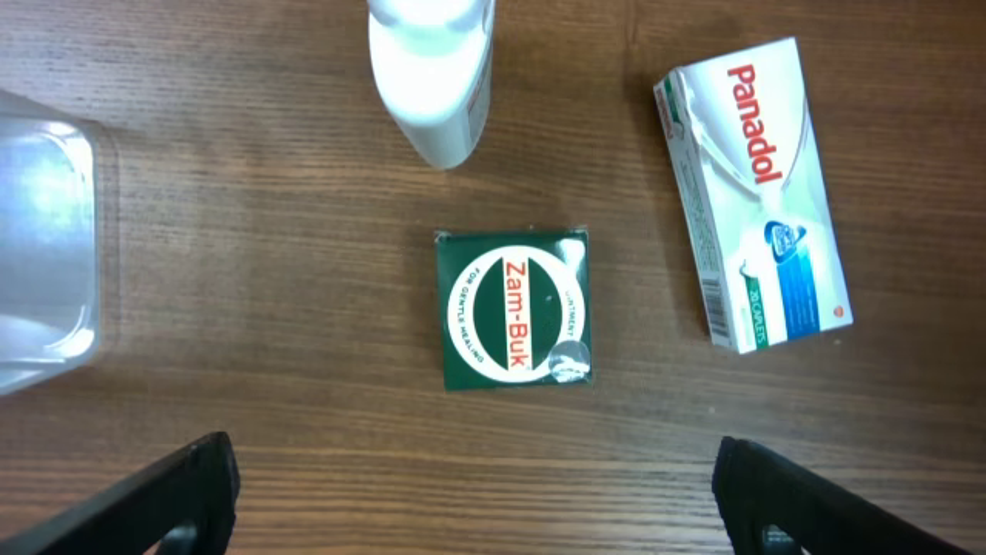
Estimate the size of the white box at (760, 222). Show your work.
Real span ≈ 11.9 cm
Endpoints: (722, 55), (788, 339)
Span in pixels = √((788 - 722)² + (339 - 55)²) = 292 px
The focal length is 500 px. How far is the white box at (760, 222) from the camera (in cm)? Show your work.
Depth = focal length · real span / span in pixels = 500 · 11.9 / 292 = 20.4 cm
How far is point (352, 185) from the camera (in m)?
0.222
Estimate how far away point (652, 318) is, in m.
0.231
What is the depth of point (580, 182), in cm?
22.5
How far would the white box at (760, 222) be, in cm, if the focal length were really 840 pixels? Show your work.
Depth = focal length · real span / span in pixels = 840 · 11.9 / 292 = 34.2 cm
